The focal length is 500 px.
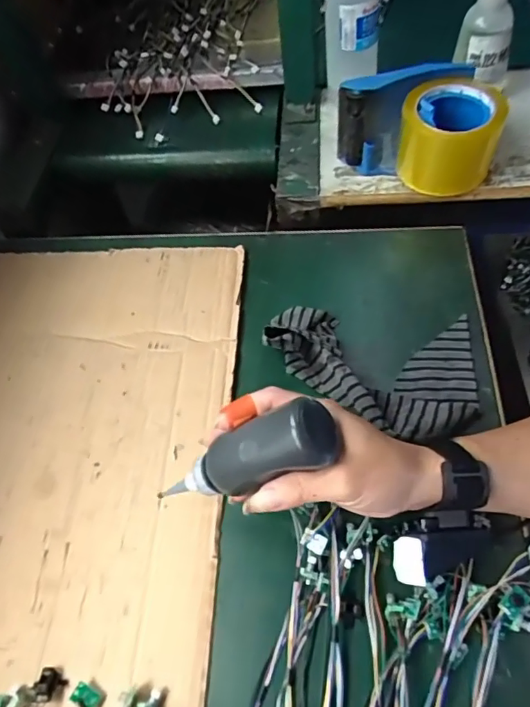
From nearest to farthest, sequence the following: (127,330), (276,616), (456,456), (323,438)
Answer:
(323,438)
(456,456)
(127,330)
(276,616)

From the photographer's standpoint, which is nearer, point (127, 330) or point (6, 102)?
point (127, 330)

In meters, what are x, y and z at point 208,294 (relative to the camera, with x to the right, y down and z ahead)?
(-0.061, -0.063, 0.538)

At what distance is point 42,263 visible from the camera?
1.943ft

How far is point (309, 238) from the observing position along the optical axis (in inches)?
23.07

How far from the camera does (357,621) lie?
0.369m

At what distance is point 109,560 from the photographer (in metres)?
0.405

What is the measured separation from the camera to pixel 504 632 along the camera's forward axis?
1.163 feet

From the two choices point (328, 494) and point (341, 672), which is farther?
point (341, 672)

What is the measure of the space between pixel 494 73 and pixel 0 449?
686mm

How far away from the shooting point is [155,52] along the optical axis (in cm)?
71.7

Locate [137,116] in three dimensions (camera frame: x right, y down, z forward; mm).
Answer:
(-172, -319, 681)

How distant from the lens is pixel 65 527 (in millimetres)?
424

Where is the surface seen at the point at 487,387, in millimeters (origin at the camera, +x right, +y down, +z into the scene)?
(205, 31, 466)

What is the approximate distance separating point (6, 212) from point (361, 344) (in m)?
0.492

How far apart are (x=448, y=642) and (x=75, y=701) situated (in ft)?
0.861

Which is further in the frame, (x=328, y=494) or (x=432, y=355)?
(x=432, y=355)

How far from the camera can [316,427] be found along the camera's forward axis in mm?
306

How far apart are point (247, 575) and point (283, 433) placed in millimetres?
459

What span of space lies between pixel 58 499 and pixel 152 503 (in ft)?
0.278

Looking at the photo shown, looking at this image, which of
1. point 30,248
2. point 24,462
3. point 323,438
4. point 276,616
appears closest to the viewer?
point 323,438

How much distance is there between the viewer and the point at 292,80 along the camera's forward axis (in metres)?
0.888

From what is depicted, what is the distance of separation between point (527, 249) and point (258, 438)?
611mm
